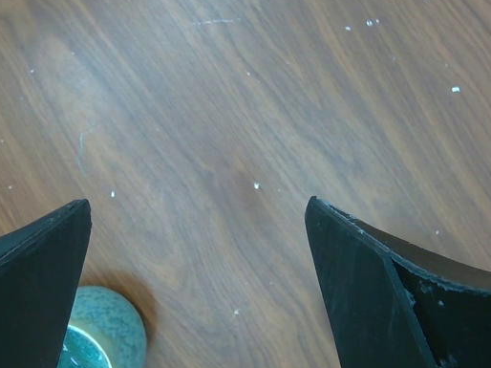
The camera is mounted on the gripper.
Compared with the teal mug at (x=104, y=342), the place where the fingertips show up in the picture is higher.
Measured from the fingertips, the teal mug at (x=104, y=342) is 20 centimetres away.
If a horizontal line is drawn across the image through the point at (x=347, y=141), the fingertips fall below it.
